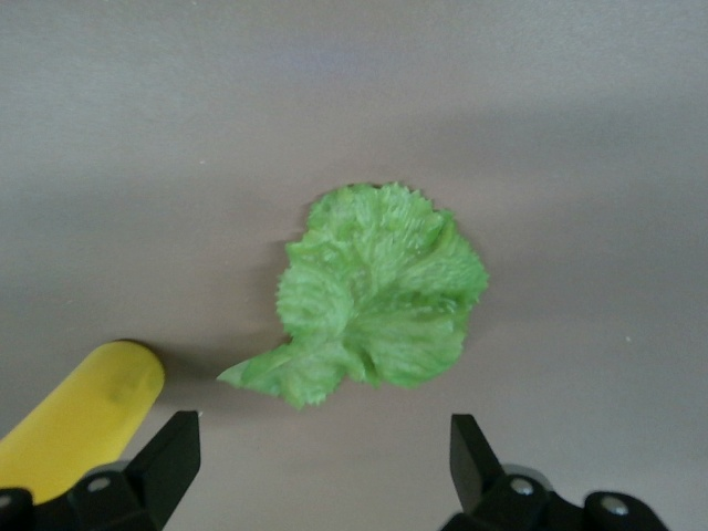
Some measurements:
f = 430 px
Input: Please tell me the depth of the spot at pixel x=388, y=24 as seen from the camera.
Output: ~20 centimetres
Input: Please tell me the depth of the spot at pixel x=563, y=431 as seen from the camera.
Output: ~30 centimetres
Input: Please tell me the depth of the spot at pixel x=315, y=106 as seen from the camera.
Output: ~21 centimetres
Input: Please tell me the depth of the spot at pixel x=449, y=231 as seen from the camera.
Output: ~24 centimetres
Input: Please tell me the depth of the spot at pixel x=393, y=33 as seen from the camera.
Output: ~20 centimetres
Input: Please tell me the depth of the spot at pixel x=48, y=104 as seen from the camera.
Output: ~21 centimetres
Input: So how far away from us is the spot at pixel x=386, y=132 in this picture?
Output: ~22 centimetres
